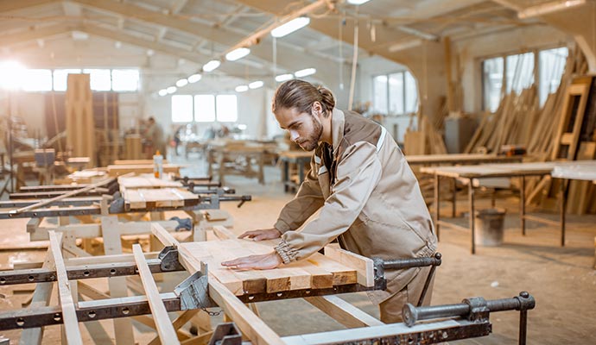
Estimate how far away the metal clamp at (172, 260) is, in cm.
229.7
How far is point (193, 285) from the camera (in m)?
1.827
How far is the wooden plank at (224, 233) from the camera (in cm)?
279.7
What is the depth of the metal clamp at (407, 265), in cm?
202.7
